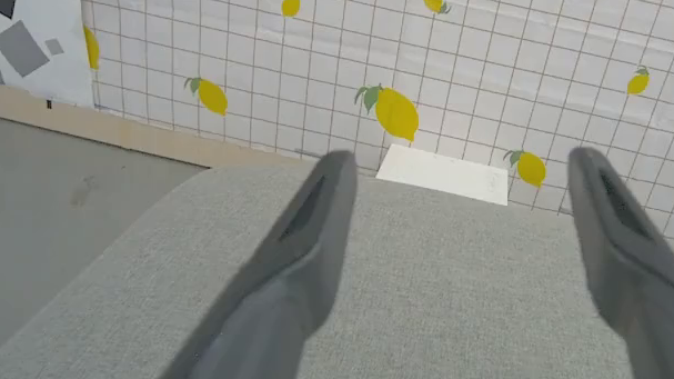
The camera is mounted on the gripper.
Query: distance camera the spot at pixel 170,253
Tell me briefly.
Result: About 14.9 inches.
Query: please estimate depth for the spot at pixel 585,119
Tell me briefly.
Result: Roughly 32.7 inches from the viewpoint.
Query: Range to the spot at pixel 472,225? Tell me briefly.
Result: 16.3 inches from the camera.
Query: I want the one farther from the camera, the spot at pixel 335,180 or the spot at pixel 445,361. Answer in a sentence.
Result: The spot at pixel 445,361 lies farther out.
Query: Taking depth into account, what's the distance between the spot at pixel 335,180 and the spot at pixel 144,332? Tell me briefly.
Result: Around 9.8 inches, point to point.
